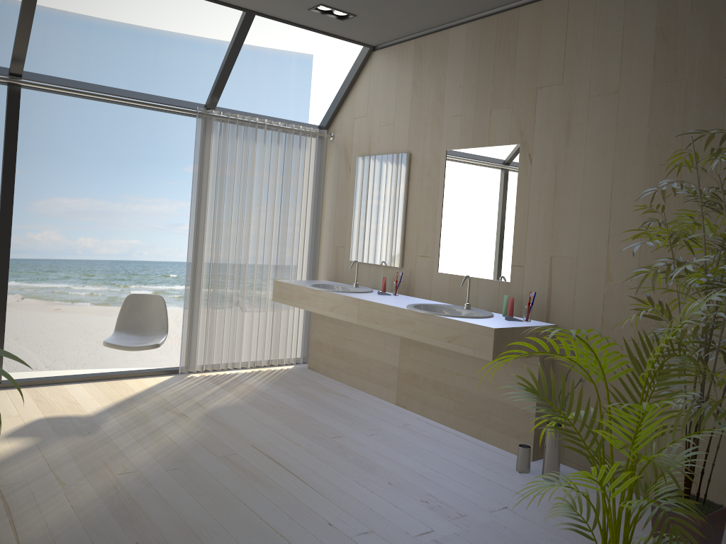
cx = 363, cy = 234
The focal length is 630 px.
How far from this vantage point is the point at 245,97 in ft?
50.0

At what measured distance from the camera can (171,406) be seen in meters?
4.12

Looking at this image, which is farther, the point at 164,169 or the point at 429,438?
the point at 164,169

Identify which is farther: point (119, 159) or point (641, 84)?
point (119, 159)

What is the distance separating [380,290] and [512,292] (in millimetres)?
1321

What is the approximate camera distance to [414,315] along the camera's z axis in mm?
3814

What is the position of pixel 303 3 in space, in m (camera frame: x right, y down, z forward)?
(-0.40, -1.57, 4.27)

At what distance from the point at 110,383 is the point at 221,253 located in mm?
1268

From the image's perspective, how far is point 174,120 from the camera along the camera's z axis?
1468 centimetres

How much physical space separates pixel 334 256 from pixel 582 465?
8.95 feet

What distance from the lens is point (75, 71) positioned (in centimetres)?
1375

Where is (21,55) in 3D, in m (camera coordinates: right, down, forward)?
(-2.24, -1.17, 4.12)

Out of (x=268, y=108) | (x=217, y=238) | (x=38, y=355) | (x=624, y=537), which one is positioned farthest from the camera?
(x=268, y=108)

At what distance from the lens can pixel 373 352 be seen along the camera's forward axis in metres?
4.75

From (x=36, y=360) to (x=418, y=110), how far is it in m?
12.2

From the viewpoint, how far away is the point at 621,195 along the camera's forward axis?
3.34m

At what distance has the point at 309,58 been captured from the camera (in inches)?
617

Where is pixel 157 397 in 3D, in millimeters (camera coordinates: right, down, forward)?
(-1408, 1116, 4304)

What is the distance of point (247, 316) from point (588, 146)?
9.96ft

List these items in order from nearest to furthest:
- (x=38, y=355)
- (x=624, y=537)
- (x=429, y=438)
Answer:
(x=624, y=537)
(x=429, y=438)
(x=38, y=355)

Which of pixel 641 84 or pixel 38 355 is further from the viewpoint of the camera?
pixel 38 355

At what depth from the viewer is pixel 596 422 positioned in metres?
3.39

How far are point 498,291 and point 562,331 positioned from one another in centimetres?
52
